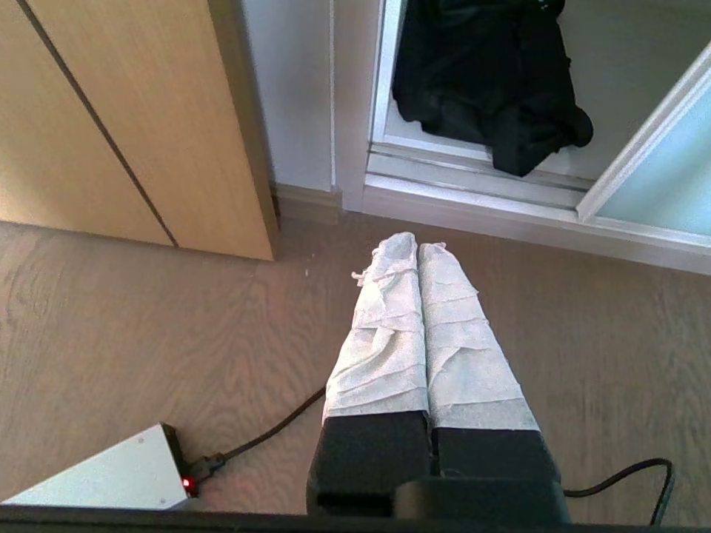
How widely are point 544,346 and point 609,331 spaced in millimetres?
114

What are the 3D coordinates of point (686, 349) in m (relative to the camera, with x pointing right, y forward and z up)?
(0.522, 0.732, -0.131)

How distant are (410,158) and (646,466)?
574mm

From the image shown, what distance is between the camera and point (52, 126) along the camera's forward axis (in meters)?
0.510

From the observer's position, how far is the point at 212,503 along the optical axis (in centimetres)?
61.5

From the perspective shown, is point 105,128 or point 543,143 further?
point 543,143

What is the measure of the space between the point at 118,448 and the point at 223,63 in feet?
1.551

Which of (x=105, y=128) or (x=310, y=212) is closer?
(x=105, y=128)

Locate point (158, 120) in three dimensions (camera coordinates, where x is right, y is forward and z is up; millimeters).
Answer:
(-192, 477, 144)

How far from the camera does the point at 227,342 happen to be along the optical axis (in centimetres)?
70.3

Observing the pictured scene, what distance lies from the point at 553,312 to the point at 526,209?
0.169 meters

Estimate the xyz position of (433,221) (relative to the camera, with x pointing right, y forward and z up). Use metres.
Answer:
(0.132, 0.800, 0.075)

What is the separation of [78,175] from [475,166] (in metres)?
0.564

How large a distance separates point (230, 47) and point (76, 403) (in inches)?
20.77

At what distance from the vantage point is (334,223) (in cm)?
79.8

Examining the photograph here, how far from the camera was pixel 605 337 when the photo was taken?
0.735m

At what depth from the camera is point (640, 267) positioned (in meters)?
0.790

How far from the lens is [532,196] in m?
0.756

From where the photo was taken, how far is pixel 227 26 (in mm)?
391

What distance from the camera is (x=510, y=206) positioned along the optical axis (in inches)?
29.48
